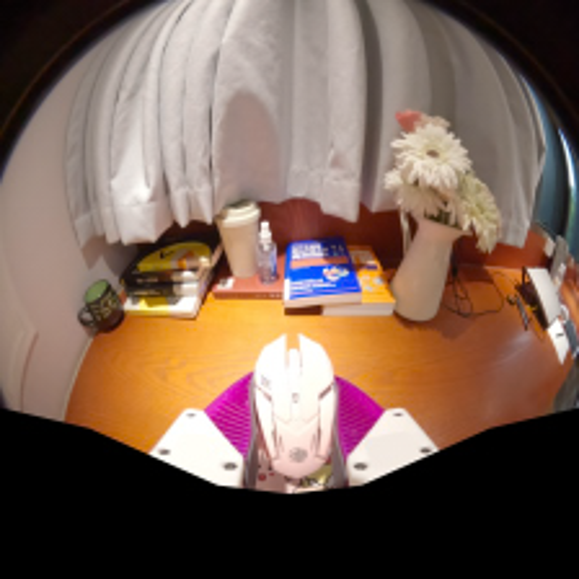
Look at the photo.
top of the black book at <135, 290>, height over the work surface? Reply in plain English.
Its top is 2.0 inches up.

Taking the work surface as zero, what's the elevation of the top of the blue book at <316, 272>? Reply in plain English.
It reaches 2.4 inches.

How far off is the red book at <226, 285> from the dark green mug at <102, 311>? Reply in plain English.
It's about 12.1 inches.

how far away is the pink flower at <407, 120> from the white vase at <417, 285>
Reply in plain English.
Close to 11.8 inches.

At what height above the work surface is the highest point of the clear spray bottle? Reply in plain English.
It reaches 6.0 inches.

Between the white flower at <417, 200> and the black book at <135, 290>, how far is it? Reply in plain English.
Somewhere around 23.6 inches.

